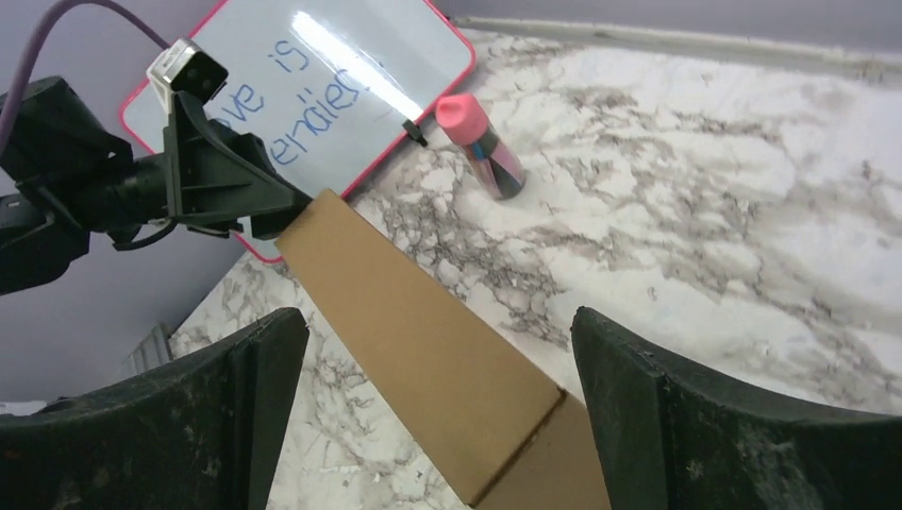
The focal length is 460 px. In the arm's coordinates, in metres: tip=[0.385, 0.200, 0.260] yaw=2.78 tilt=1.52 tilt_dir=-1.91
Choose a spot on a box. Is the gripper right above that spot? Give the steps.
Box: at (499, 427)
Where the gripper would land: (521, 385)
Error right in the image ~ -0.012 m
Error up in the image ~ -0.016 m
Image right, in the arm's axes = (cos(yaw), sin(yaw)) = (cos(2.78), sin(2.78)) = (-0.935, 0.354)
Image up, in the arm's axes = (-sin(yaw), cos(yaw)) = (-0.354, -0.935)
Move = error right * image right + error up * image up = -0.012 * (-0.935, 0.354) + (-0.016) * (-0.354, -0.935) = (0.017, 0.011) m
Target = tip + move = (0.385, 0.200) + (0.017, 0.011) = (0.402, 0.211) m
Length of the move = sqrt(0.017**2 + 0.011**2) = 0.02025 m
Lined up (within 0.02 m)? 0.02025 >= 0.02, so no
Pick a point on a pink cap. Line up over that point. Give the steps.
Pink cap: at (462, 117)
Where the gripper would land: (521, 385)
Error right in the image ~ -0.053 m
Error up in the image ~ 0.281 m
Image right, in the arm's axes = (cos(yaw), sin(yaw)) = (cos(2.78), sin(2.78)) = (-0.935, 0.354)
Image up, in the arm's axes = (-sin(yaw), cos(yaw)) = (-0.354, -0.935)
Move = error right * image right + error up * image up = -0.053 * (-0.935, 0.354) + 0.281 * (-0.354, -0.935) = (-0.050, -0.281) m
Target = tip + move = (0.385, 0.200) + (-0.050, -0.281) = (0.335, -0.081) m
Length of the move = sqrt((-0.050)**2 + (-0.281)**2) = 0.285 m
Lined up to begin with (within 0.02 m)? 0.285 >= 0.02, so no
